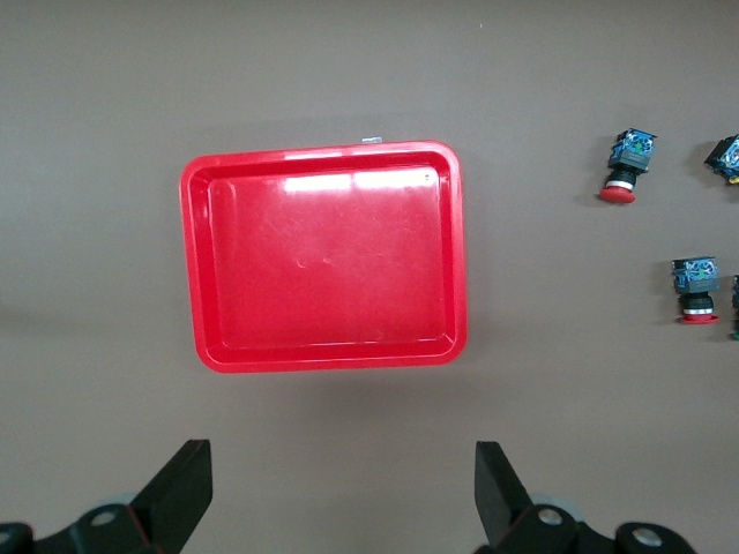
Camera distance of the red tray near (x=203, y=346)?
Approximately 564 millimetres.
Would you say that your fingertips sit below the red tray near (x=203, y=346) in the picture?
Yes.
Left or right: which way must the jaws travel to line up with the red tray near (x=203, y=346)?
left
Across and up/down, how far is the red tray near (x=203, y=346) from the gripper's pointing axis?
Left 204 millimetres and down 55 millimetres.
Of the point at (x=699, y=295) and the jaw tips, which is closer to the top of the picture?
The point at (x=699, y=295).
